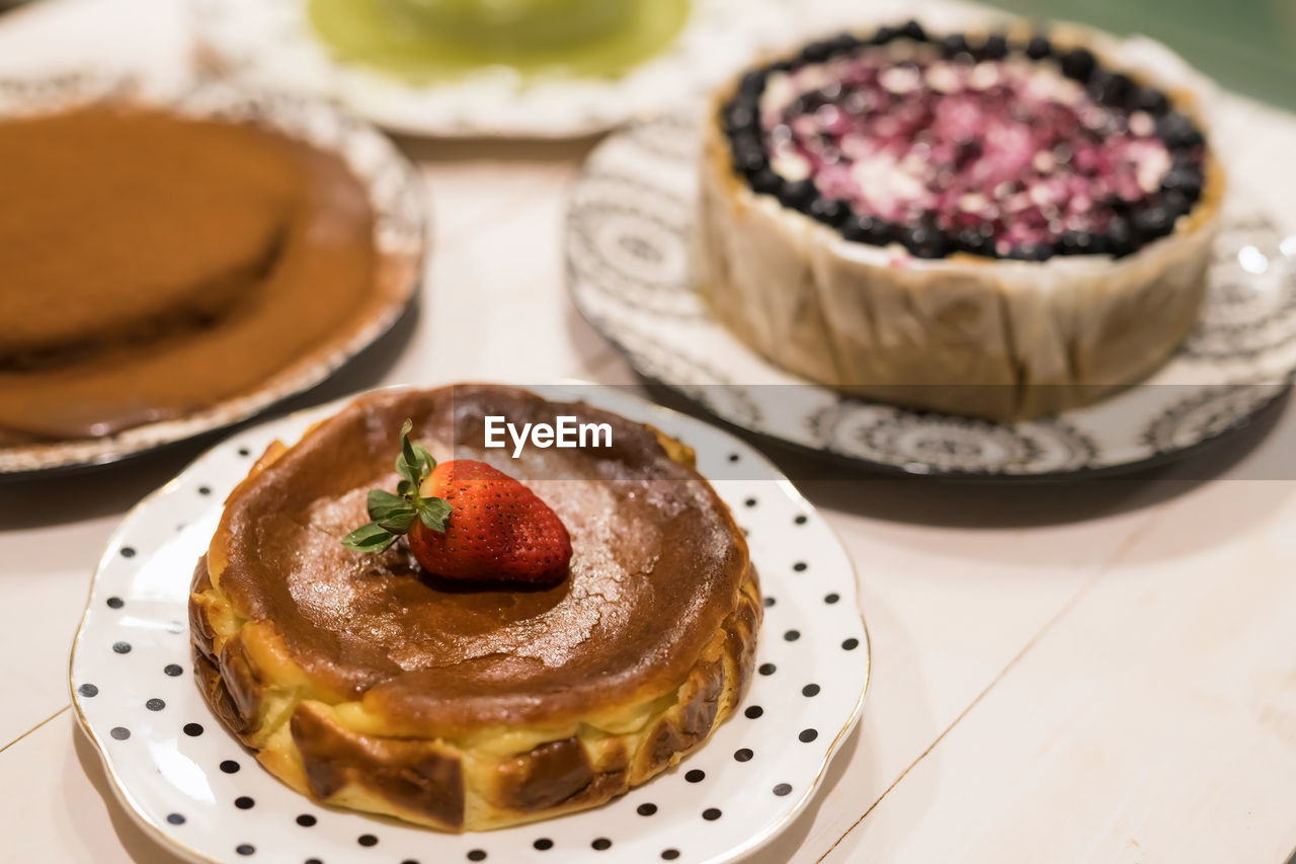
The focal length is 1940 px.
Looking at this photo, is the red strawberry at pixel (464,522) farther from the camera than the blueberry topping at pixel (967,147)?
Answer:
nope
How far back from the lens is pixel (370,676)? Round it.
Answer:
~49 cm
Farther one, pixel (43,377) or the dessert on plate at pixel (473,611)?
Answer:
pixel (43,377)
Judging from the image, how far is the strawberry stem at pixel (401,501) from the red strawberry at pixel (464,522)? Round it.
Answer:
~2 cm
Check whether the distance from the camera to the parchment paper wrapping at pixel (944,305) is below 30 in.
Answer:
yep
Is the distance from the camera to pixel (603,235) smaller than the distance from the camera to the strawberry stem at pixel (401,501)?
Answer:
nope
